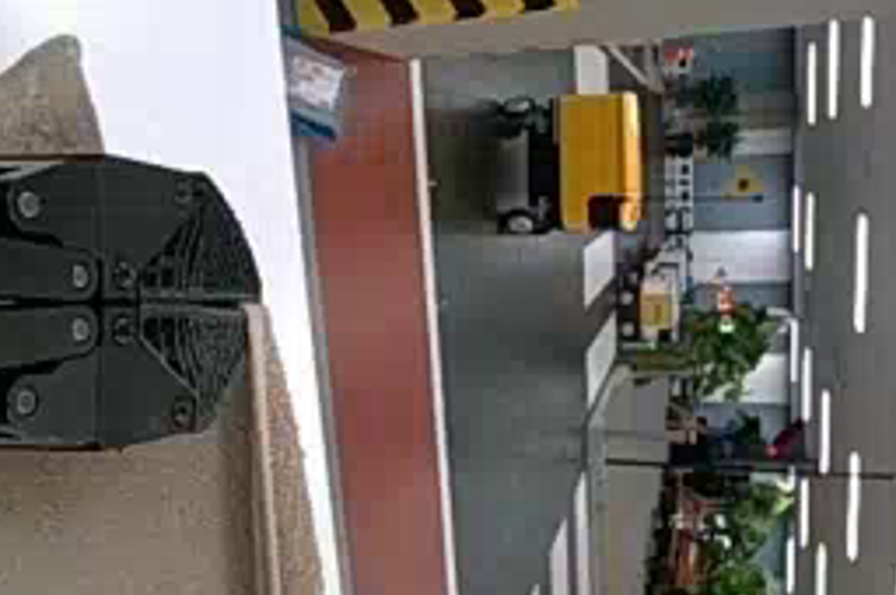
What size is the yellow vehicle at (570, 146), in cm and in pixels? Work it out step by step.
Real size ≈ 70.3 cm
Opposite edges: (570, 96), (570, 229)
Size in pixels = 229 − 96 = 133 px
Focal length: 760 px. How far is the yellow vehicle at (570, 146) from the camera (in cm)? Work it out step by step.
Depth = focal length × real size ÷ size in pixels = 760 × 70.3 ÷ 133 = 401.7 cm
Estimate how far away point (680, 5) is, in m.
2.060
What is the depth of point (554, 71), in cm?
569.5
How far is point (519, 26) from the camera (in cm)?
228.9
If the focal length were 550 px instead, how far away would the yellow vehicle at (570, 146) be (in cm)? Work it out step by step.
Depth = focal length × real size ÷ size in pixels = 550 × 70.3 ÷ 133 = 290.7 cm
